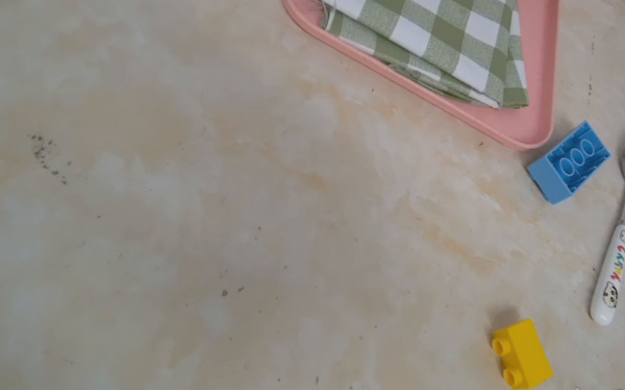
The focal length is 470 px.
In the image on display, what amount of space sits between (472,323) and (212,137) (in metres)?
0.174

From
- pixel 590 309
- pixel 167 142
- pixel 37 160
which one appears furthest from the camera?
pixel 590 309

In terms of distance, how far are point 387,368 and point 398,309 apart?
0.093 ft

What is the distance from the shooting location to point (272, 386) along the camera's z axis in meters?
0.228

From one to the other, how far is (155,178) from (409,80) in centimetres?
16.4

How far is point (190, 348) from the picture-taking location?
0.728 feet

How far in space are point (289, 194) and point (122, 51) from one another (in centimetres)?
11.0

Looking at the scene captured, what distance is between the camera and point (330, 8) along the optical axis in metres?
0.289

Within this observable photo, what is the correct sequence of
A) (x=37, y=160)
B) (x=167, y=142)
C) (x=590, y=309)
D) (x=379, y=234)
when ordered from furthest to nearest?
(x=590, y=309) → (x=379, y=234) → (x=167, y=142) → (x=37, y=160)

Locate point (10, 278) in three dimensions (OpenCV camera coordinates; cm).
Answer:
(-11.8, 3.0, 20.9)

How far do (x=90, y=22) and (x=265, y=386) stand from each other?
190 mm

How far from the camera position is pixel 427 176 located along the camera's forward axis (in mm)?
292

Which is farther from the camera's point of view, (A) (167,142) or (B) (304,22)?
(B) (304,22)

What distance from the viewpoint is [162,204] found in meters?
0.237

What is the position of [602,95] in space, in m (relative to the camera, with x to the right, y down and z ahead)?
(0.255, -0.082, 0.383)

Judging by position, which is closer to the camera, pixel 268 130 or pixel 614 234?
pixel 268 130

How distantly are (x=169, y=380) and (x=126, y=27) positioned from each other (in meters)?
0.165

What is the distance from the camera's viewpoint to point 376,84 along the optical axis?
30.0 centimetres

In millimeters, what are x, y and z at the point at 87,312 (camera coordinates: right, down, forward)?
(-91, 44, 214)

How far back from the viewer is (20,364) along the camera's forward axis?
0.202m

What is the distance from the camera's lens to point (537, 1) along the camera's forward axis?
38.6cm

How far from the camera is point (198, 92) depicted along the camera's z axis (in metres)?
0.259

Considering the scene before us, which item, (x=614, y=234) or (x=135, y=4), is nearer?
(x=135, y=4)
